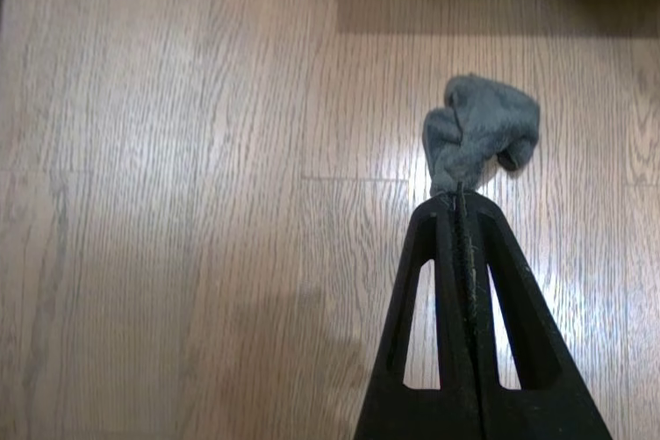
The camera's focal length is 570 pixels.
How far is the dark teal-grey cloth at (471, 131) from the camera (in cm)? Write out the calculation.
Physical size ≈ 13.1 cm
Opposite edges: (423, 139), (538, 121)
Apparent size = √((538 − 423)² + (139 − 121)²) = 116 px
Distance = focal length × physical size ÷ apparent size = 570 × 13.1 ÷ 116 = 64.4 cm
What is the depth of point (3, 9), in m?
0.704
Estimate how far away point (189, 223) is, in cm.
65.5
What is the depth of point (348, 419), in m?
0.618
